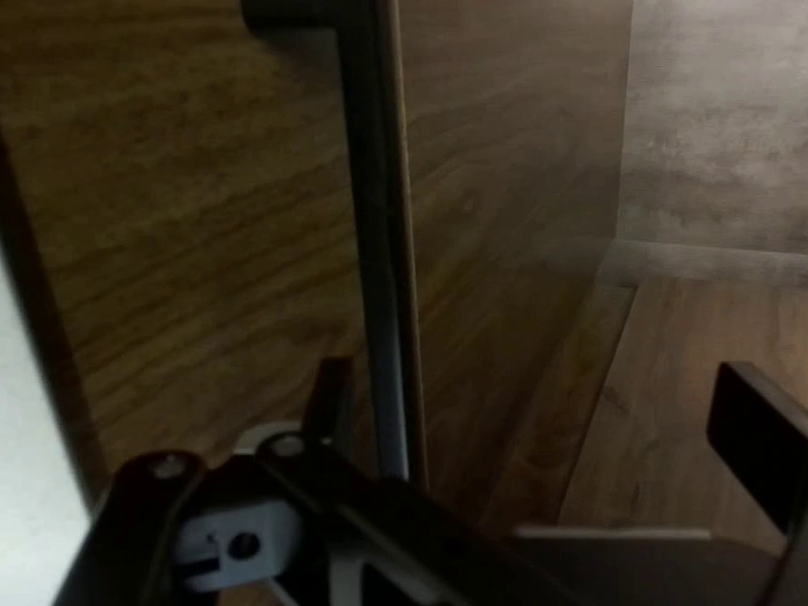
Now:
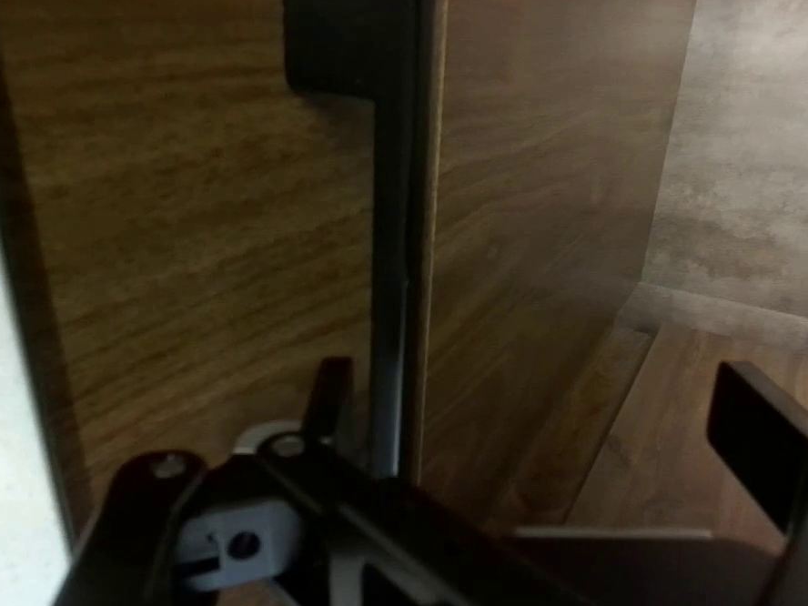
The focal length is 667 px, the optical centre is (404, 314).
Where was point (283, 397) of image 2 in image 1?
[280, 350]
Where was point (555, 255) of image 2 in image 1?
[530, 209]
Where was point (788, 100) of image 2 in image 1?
[737, 40]
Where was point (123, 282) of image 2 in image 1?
[107, 229]
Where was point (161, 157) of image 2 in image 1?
[129, 100]
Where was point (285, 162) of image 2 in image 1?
[253, 107]
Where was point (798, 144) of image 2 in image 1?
[752, 82]
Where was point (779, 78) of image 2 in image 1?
[725, 20]
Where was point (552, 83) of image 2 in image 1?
[506, 32]
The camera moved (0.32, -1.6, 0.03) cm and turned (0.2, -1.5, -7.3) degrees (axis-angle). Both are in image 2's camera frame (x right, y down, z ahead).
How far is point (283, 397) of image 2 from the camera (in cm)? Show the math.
Match in image 1: (280, 350)
Lens distortion: small
Without the rotation = (280, 350) rotated by (-0.2, 1.5, 7.3) degrees = (294, 337)
Disparity in y = 337 - 397 = -60 px
Pixels from centre = 337 - 314 = 23 px
Depth = (focal length * move down - pixels from centre * move ahead) / disparity = (667 * (-1.6) - 23 * 0.03) / (-60) = (-1067.2 - 0.69) / (-60) = -1067.89 / (-60) = 17.8 cm
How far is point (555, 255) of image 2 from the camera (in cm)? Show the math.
Match in image 1: (530, 209)
Lens distortion: small
Without the rotation = (530, 209) rotated by (-0.2, 1.5, 7.3) degrees = (560, 229)
Disparity in y = 229 - 255 = -26 px
Pixels from centre = 229 - 314 = -85 px
Depth = (focal length * move down - pixels from centre * move ahead) / disparity = (667 * (-1.6) - (-85) * 0.03) / (-26) = (-1067.2 - (-2.55)) / (-26) = -1064.65 / (-26) = 40.9 cm
